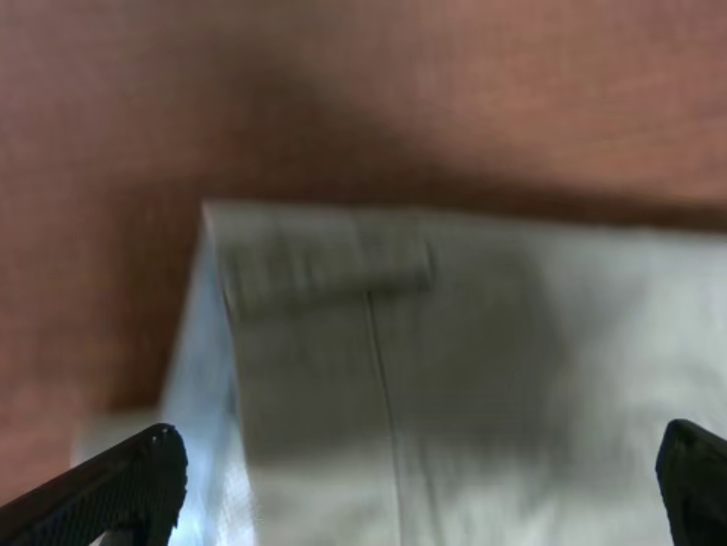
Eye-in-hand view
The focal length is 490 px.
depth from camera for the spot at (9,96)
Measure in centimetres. About 15.9 cm
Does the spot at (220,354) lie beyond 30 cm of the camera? No
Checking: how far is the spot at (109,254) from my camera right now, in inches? About 6.1 in
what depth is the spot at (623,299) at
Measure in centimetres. About 15.9 cm
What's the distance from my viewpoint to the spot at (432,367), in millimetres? About 154 mm
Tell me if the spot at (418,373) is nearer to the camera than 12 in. Yes
